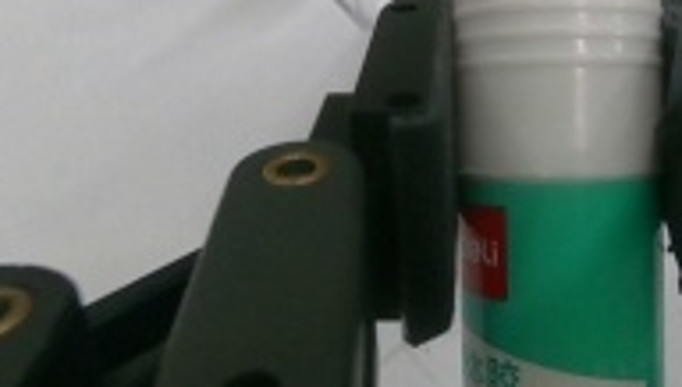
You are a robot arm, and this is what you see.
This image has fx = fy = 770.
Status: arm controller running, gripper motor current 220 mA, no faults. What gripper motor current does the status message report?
The reported gripper motor current is 220 mA.

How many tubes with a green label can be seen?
There is one tube with a green label.

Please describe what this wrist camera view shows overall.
A dark gripper reaches in from the left, with its jaw next to a tube that has a white upper part and a green label. Part of another dark shape shows at the right edge. The background is a plain, pale grey surface.

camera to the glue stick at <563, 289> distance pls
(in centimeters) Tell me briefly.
Approximately 9.5 cm.

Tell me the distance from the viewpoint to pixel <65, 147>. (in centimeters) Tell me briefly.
25.8 cm, roughly.

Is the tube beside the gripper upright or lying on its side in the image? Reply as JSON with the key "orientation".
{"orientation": "upright"}

